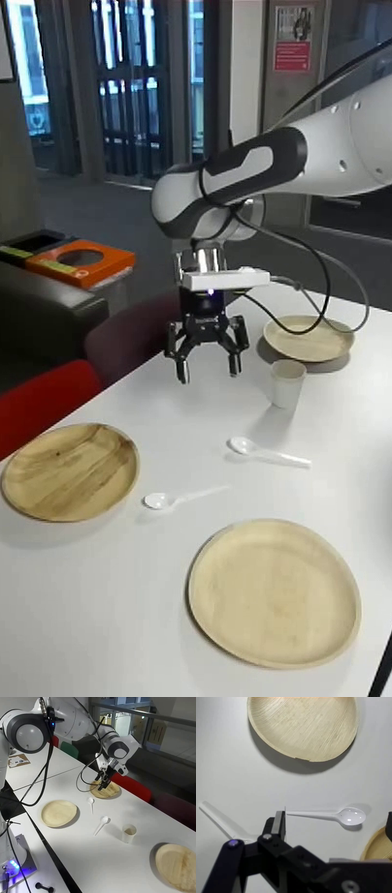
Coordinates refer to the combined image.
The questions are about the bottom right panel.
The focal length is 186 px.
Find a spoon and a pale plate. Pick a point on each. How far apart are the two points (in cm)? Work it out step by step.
Spoon: pixel (328, 815), depth ≈ 39.5 cm
Pale plate: pixel (303, 729), depth ≈ 42.2 cm
Gap in the image plane ≈ 19.8 cm
Depth gap = 42.2 - 39.5 = 2.7 cm
Straight-line distance = √(gap in the image plane² + depth gap²) = √(19.8² + 2.7²) = 20.0 cm
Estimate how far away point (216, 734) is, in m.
0.399
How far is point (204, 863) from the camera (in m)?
0.350
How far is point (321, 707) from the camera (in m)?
0.437
